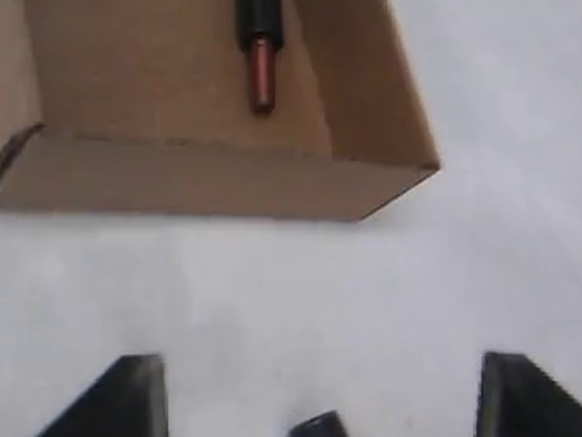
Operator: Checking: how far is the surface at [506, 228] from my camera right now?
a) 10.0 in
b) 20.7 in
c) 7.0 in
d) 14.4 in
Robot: d
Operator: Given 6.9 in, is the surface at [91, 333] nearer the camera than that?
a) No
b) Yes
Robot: a
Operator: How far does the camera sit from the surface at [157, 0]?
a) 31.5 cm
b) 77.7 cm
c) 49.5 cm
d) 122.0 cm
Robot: a
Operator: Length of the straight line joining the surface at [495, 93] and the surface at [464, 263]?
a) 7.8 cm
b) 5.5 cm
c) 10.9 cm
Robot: c
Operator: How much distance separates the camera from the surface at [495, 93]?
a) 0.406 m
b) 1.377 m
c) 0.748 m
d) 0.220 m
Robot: a
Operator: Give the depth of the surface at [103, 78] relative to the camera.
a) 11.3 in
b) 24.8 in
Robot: a
